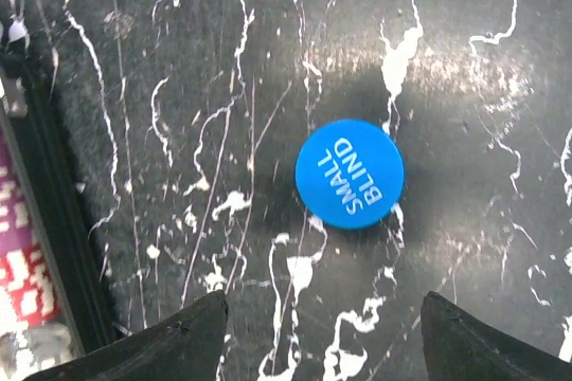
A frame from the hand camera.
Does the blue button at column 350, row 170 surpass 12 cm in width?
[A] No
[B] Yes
[A]
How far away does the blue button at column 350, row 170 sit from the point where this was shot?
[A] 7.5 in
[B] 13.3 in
[A]
